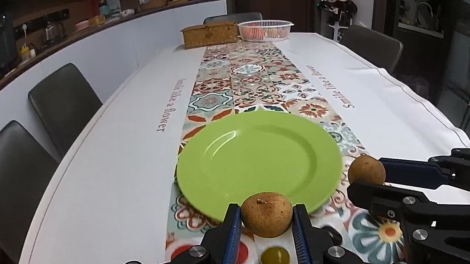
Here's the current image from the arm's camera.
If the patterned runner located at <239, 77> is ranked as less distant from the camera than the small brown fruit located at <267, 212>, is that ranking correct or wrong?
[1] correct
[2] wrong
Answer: [2]
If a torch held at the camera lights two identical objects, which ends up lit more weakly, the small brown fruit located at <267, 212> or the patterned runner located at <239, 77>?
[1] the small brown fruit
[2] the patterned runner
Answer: [2]
